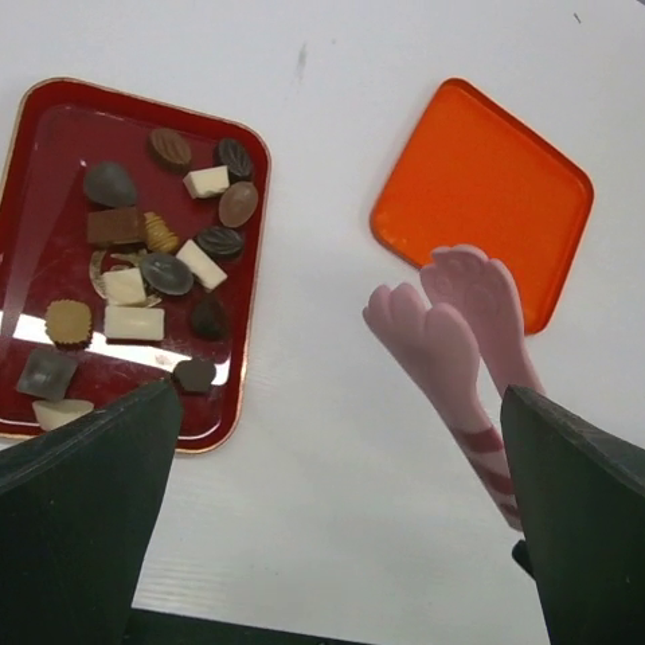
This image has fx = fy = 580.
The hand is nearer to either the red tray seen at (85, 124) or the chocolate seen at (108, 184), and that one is the chocolate.
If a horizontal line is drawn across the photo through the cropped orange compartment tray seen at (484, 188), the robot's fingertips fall below it.
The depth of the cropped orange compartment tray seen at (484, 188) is 0.523 metres.
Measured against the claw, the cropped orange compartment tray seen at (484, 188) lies right.
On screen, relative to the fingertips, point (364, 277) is higher.
